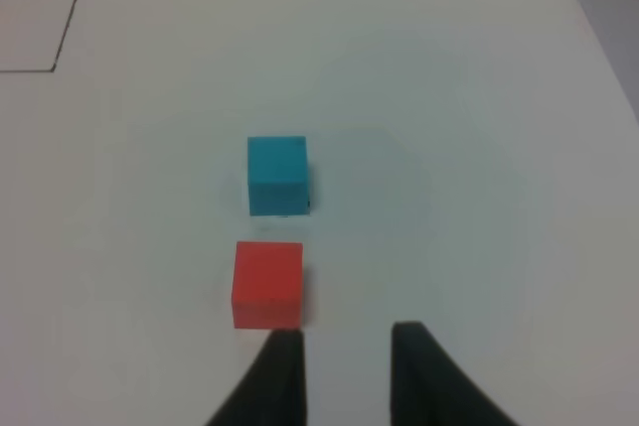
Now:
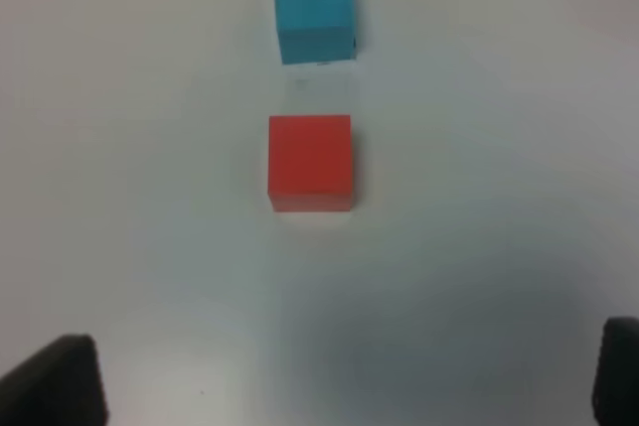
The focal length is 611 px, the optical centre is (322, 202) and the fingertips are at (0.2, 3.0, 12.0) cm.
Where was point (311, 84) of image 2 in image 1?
[272, 230]
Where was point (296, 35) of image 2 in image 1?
[263, 189]
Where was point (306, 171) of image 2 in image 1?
[264, 282]
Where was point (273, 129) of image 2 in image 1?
[239, 251]
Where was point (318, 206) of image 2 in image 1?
[272, 321]
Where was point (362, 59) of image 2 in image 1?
[315, 215]
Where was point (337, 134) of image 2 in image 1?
[291, 255]
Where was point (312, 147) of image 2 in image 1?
[270, 265]
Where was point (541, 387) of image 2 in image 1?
out of view
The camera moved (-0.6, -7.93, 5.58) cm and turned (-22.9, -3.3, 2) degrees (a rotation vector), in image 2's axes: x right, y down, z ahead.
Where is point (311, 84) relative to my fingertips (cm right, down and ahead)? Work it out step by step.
In image 1: (272, 230)
Lens distortion: small
Without the rotation = (272, 230) rotated by (22.9, 3.3, -2) degrees = (302, -22)
Parallax in y = -22 - 84 = -106 px
Pixels from centre = -22 - 202 = -224 px
Depth = (focal length * move down - pixels from centre * move ahead) / parallax = (611 * (-7.93) - (-224) * 5.58) / (-106) = (-4845.23 - (-1249.92)) / (-106) = -3595.31 / (-106) = 33.9 cm
Right of the camera = (x - centre x) * depth / focal length = (311 - 322) * 33.9 / 611 = -0.6 cm
Down from the camera = (y - centre y) * depth / focal length = (84 - 202) * 33.9 / 611 = -6.5 cm
From the fingertips = (right, down, depth) - fingertips = (-0.6, -6.5, 33.9) - (0.2, 3.0, 12.0) = (-0.8, -9.5, 21.9) cm
Between the fingers? no
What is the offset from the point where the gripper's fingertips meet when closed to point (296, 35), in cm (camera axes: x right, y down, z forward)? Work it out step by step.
In image 1: (263, 189)
Lens distortion: small
Without the rotation = (263, 189) rotated by (22.9, 3.3, -2) degrees = (290, -69)
Parallax in y = -69 - 35 = -104 px
Pixels from centre = -69 - 202 = -271 px
Depth = (focal length * move down - pixels from centre * move ahead) / parallax = (611 * (-7.93) - (-271) * 5.58) / (-104) = (-4845.23 - (-1512.18)) / (-104) = -3333.05 / (-104) = 32.0 cm
Right of the camera = (x - centre x) * depth / focal length = (296 - 322) * 32.0 / 611 = -1.4 cm
Down from the camera = (y - centre y) * depth / focal length = (35 - 202) * 32.0 / 611 = -8.7 cm
From the fingertips = (right, down, depth) - fingertips = (-1.4, -8.7, 32.0) - (0.2, 3.0, 12.0) = (-1.6, -11.7, 20.0) cm
Between the fingers? no
